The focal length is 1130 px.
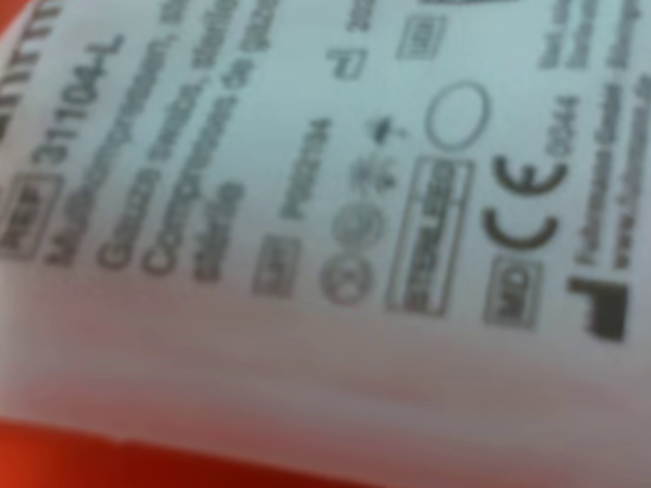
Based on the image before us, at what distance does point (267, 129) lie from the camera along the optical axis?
0.087m

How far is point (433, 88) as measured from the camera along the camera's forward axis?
88mm

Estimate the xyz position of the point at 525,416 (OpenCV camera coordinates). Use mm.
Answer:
(13, 12, 77)

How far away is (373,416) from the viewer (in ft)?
0.255

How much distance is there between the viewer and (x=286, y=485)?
0.100 meters

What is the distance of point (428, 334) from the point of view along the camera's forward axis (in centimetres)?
7.9

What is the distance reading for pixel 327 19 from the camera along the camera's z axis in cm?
9.4

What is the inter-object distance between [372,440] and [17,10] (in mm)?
82

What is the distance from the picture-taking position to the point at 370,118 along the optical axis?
0.284 feet

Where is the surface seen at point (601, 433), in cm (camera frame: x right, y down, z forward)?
(1.9, 1.3, 7.6)

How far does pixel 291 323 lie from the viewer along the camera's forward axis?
0.080 m

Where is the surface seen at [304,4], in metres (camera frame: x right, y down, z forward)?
(-0.002, -0.020, 0.095)

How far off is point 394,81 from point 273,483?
0.037 meters

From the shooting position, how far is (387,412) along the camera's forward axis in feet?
0.254
